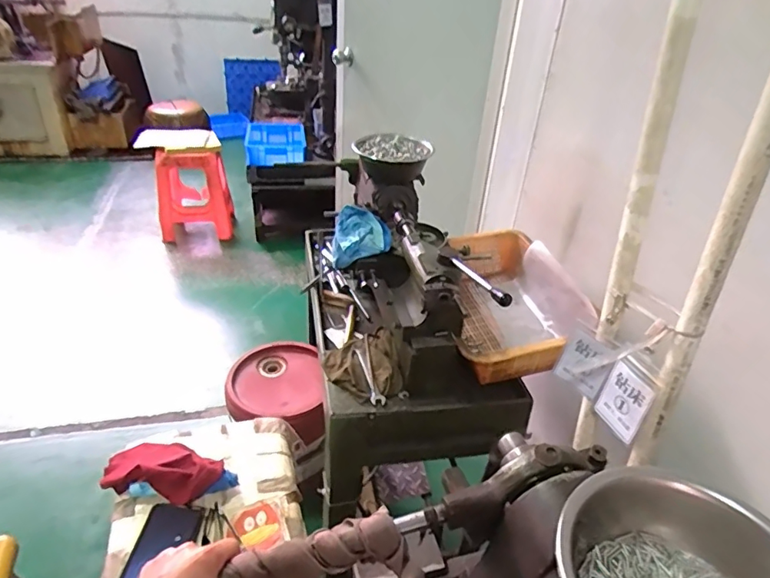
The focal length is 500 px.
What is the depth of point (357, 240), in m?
0.964
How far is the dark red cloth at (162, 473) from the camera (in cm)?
75.9
